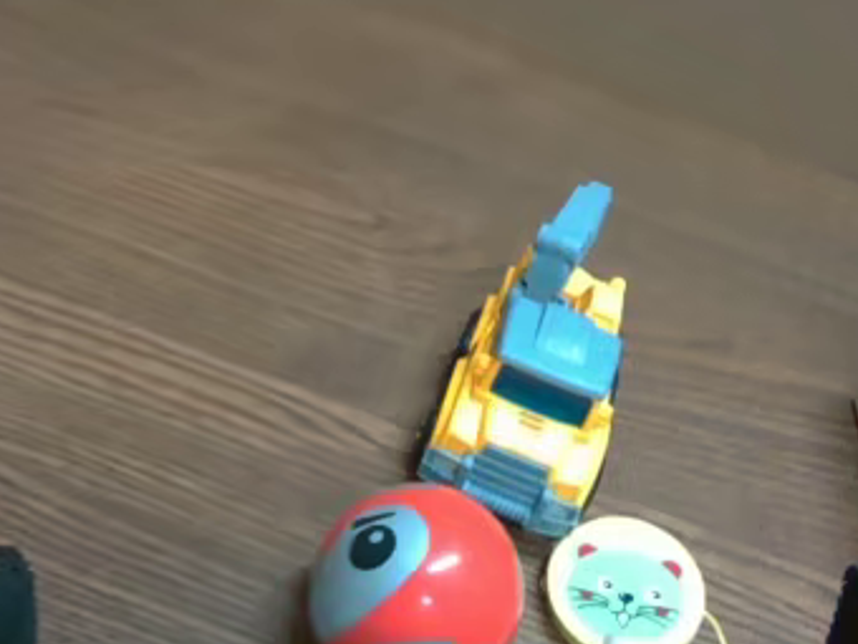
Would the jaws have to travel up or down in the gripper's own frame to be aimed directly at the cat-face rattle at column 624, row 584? down
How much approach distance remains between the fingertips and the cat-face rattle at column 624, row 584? 12.7 centimeters
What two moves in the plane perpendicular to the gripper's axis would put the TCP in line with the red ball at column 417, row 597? left: 0.5 centimeters, down: 8.3 centimeters
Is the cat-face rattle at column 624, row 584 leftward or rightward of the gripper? right
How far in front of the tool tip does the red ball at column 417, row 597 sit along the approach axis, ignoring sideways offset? 7.9 centimeters
